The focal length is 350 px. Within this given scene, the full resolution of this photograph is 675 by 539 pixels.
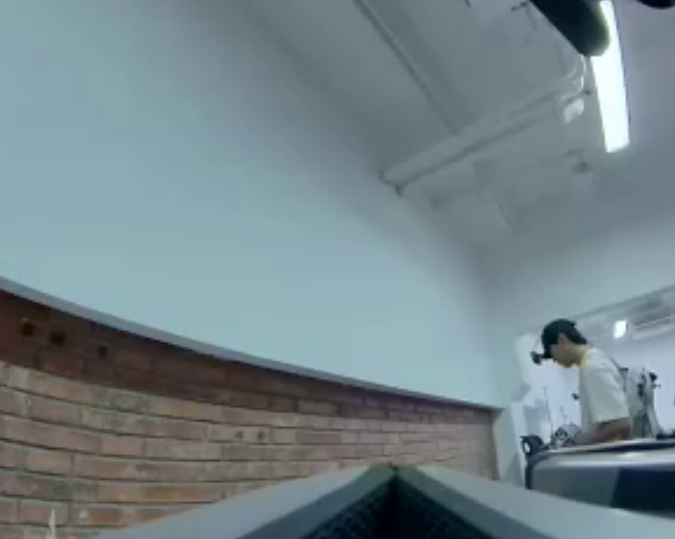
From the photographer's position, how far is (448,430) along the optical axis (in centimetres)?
217.3

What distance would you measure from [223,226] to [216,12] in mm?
1150

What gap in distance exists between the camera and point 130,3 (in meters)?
1.097

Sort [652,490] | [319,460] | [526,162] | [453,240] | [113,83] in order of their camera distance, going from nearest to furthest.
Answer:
1. [652,490]
2. [113,83]
3. [319,460]
4. [526,162]
5. [453,240]

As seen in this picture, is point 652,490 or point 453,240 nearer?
point 652,490

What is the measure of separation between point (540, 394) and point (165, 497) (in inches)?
144.50

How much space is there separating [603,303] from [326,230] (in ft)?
8.824

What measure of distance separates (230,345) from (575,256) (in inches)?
128.48

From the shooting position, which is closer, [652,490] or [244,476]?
[652,490]

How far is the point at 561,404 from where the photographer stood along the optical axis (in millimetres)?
3526

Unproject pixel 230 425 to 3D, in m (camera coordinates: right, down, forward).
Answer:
(-0.352, 0.494, 1.073)

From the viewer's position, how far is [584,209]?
3056 millimetres

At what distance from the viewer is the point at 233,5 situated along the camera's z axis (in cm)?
162.1

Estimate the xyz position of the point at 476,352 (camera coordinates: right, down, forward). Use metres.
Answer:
(1.122, 0.675, 2.670)

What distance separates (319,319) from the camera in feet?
4.522

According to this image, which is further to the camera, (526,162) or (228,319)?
(526,162)

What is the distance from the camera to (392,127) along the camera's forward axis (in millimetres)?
2453

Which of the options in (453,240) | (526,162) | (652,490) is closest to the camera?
(652,490)

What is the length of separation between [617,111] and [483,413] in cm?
259.2

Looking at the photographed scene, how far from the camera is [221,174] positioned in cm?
123.7

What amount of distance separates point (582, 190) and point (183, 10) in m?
3.455

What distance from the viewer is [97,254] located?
2.683 ft

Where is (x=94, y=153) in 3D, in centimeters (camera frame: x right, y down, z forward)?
(-66.8, -32.1, 88.3)
